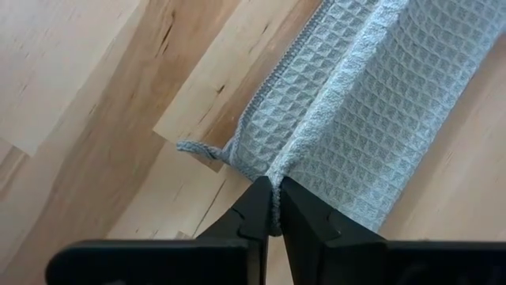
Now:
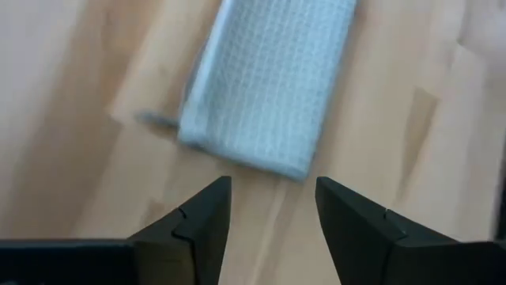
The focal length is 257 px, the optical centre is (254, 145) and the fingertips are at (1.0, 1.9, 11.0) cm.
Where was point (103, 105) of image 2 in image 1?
[149, 122]
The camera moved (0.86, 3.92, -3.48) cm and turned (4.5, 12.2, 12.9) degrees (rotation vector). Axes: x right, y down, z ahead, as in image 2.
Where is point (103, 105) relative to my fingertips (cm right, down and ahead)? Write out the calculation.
Same point in image 1: (149, 122)
Lens distortion: small
With the camera's turn undone = (149, 122) rotated by (-4.5, -12.2, -12.9) degrees = (78, 174)
Parallax in y = 174 - 105 = 69 px
Pixels from centre = 174 - 145 = 29 px
Depth = (focal length × move down - pixels from centre × move ahead) / parallax = (257 × 3.92 - 29 × (-3.48)) / 69 = (1007.44 - (-100.92)) / 69 = 1108.36 / 69 = 16.1 cm
Right of the camera = (x - centre x) × depth / focal length = (103 - 254) × 16.1 / 257 = -9.5 cm
Down from the camera = (y - centre y) × depth / focal length = (105 - 145) × 16.1 / 257 = -2.5 cm
From the fingertips = (right, down, depth) - fingertips = (-9.5, -2.5, 16.1) - (1.0, 1.9, 11.0) = (-10.5, -4.4, 5.1) cm
Between the fingers? no
